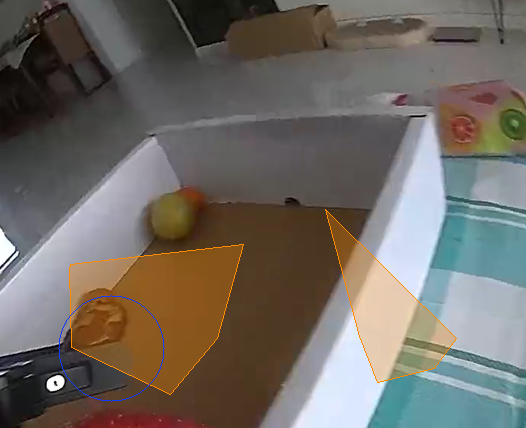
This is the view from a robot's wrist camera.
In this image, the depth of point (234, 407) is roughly 1.0 ft.
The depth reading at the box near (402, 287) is 1.0 ft.
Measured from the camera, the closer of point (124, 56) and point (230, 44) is point (230, 44).
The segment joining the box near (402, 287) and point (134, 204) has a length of 1.0 ft.
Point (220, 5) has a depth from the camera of 10.2 ft.
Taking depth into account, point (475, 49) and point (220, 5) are 5.8 ft apart.
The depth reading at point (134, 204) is 1.6 ft.
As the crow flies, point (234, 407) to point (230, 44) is 9.4 ft.
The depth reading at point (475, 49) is 6.9 ft.
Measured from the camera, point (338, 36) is 8.4 ft away.
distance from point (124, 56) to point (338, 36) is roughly 7.9 ft
